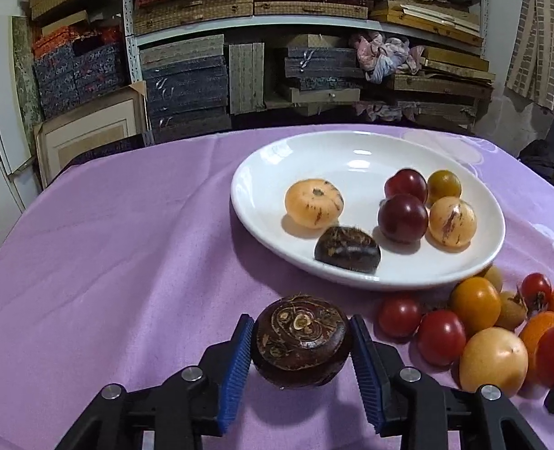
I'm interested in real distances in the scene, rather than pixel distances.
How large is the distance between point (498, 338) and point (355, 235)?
4.48 inches

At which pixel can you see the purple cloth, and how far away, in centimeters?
[120, 259], 22.9 centimeters

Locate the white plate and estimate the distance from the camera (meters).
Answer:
[345, 159], 0.328 meters

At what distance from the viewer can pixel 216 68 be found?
1121 millimetres

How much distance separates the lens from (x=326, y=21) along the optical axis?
102.4 centimetres

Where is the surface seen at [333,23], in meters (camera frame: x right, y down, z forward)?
(0.235, -0.950, 1.034)

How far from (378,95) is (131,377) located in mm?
1502

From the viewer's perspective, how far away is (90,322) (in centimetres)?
17.2

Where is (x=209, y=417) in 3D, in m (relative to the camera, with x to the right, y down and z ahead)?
(-0.019, 0.051, 0.060)

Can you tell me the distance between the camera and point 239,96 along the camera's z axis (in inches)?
48.43

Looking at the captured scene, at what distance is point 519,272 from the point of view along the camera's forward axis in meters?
0.18

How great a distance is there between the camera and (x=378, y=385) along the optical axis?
0.232 feet

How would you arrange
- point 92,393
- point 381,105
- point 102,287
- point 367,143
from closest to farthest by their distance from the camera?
1. point 92,393
2. point 102,287
3. point 367,143
4. point 381,105

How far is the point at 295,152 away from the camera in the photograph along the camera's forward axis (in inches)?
12.43

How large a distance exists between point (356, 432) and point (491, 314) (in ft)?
0.35

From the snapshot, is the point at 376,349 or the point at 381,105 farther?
the point at 381,105

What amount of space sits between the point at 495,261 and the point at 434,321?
0.13 m

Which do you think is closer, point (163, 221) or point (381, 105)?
point (163, 221)

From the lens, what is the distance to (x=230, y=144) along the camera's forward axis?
1.424 feet
